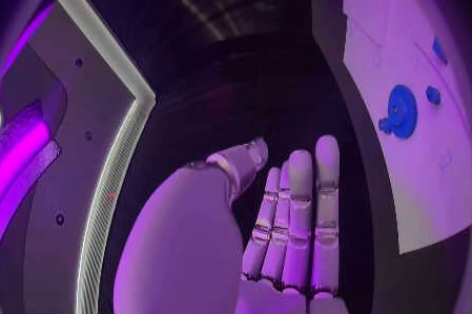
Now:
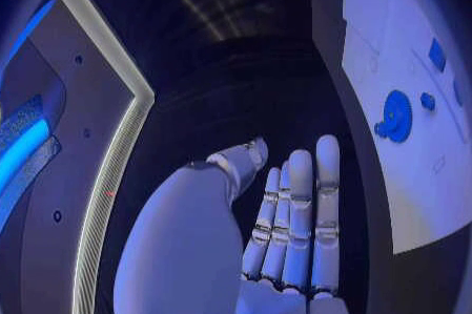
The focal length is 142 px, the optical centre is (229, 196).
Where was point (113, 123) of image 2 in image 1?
[114, 125]
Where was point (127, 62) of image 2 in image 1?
[127, 64]
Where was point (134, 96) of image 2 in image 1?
[134, 97]
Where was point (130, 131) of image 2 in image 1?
[132, 133]
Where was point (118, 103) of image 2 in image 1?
[119, 105]
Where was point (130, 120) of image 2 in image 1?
[131, 122]
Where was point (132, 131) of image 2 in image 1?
[134, 133]
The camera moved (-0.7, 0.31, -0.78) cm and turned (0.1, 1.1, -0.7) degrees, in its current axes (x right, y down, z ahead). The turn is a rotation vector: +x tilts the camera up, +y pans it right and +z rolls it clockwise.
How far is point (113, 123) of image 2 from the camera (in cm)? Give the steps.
In image 1: (114, 125)
Lens distortion: too large to triangulate
Depth by eye ≈ 118.5 cm
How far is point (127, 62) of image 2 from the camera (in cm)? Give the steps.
In image 1: (127, 64)
Lens distortion: too large to triangulate
Depth by eye ≈ 118.8 cm
